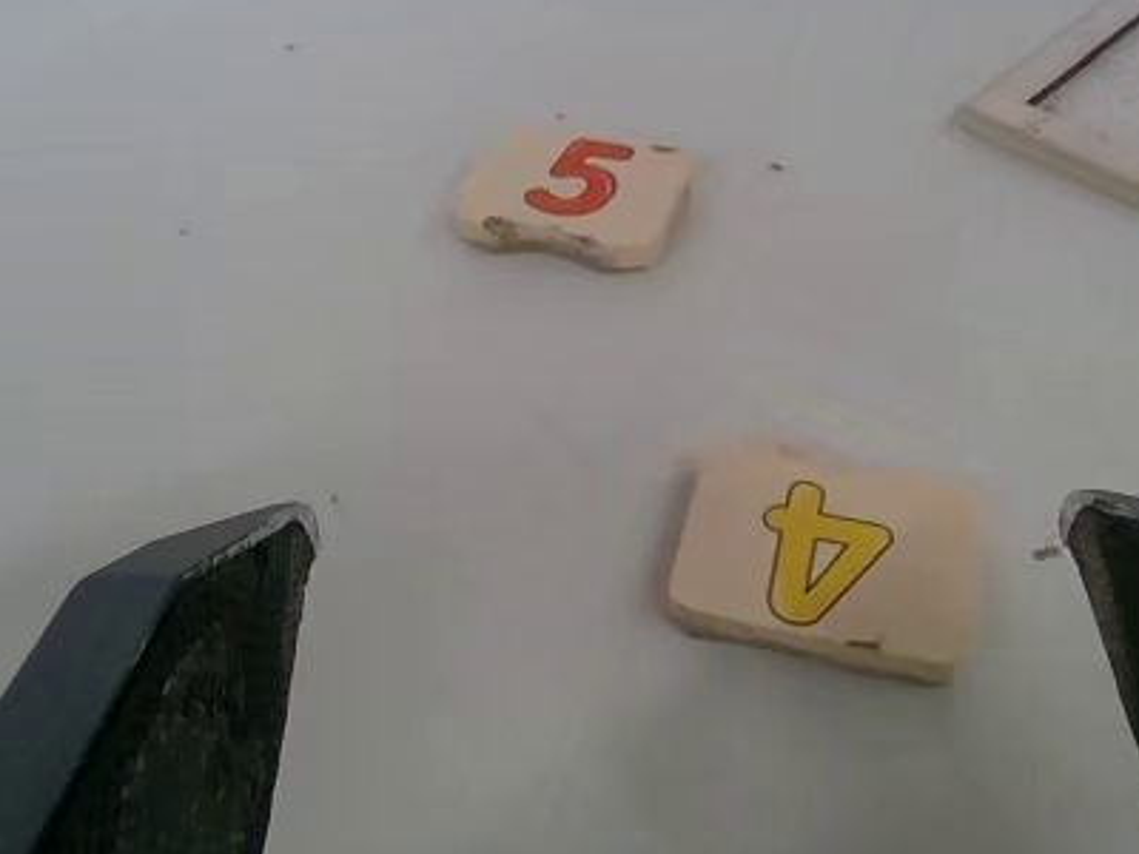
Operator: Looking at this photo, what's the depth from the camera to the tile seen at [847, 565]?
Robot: 13.2 centimeters
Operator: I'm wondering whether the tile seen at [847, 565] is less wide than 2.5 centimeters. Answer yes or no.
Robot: No
